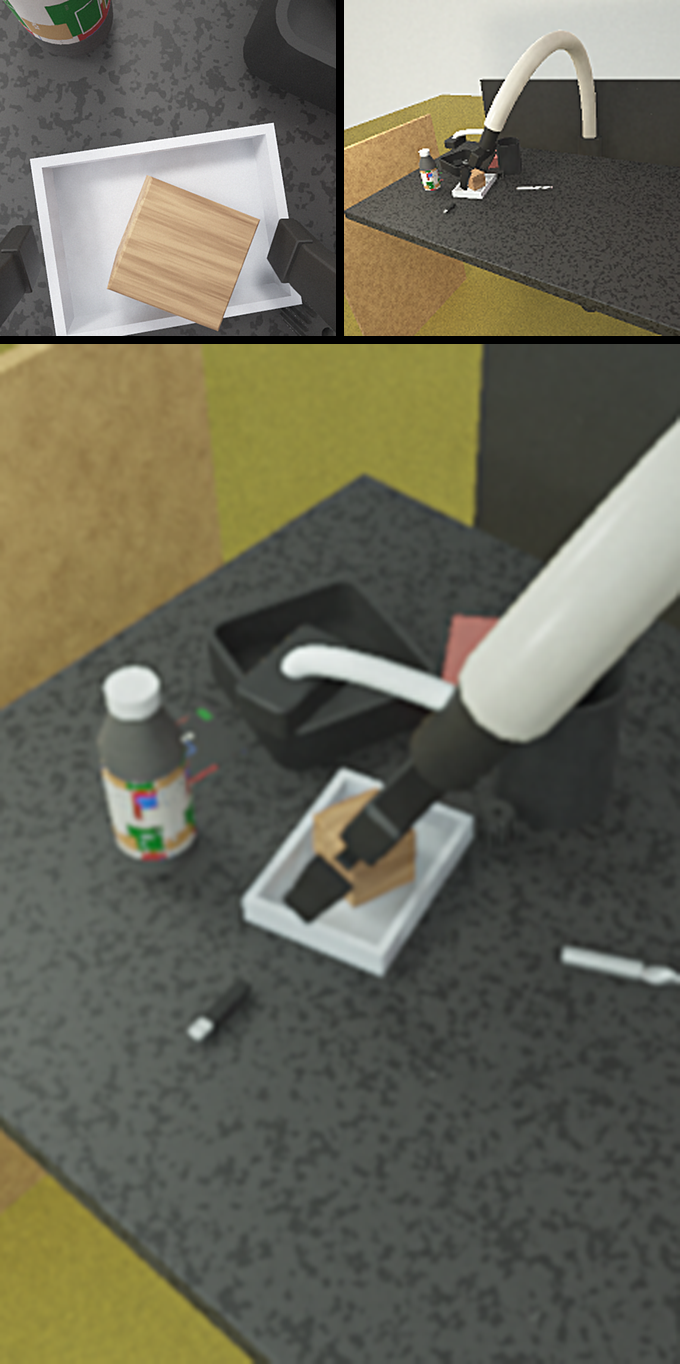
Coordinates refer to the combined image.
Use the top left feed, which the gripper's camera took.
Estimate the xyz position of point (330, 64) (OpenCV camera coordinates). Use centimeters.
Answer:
(7.5, -4.8, 12.3)

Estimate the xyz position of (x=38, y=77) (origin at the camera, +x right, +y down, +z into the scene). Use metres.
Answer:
(-0.076, -0.053, 0.140)

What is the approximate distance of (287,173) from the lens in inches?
6.22

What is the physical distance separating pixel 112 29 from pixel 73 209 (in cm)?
10.9

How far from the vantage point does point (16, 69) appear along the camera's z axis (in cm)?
13.9

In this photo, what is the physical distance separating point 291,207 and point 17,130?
169 millimetres

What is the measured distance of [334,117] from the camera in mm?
162

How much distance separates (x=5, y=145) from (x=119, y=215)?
0.255ft

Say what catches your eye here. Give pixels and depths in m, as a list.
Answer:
- cube [181,253]: 0.099 m
- tray [106,203]: 0.141 m
- gear [306,320]: 0.135 m

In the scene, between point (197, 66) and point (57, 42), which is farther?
point (197, 66)

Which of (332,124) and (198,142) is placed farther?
(332,124)

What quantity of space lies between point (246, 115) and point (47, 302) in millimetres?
161

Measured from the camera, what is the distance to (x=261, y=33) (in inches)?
5.25

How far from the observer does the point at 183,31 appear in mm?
151

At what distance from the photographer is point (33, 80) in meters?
0.14

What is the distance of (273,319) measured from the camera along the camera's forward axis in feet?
0.51

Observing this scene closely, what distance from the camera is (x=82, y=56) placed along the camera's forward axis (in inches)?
5.66
